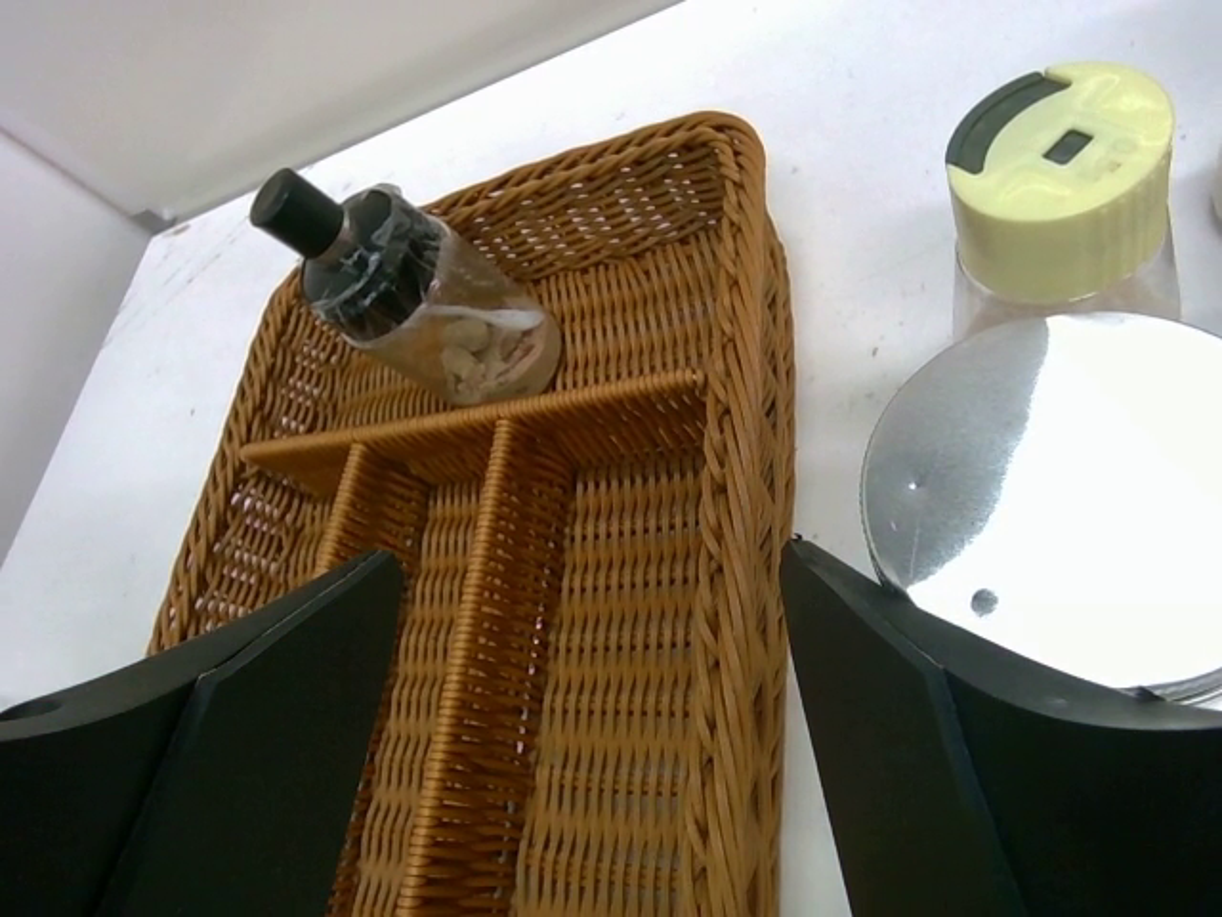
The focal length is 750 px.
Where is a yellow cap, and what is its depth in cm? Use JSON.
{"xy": [1058, 163], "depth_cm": 16.9}
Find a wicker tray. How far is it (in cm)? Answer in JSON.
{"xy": [575, 753], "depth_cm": 27.7}
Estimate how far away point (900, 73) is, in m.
0.342
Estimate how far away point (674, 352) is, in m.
0.332
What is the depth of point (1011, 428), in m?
0.110
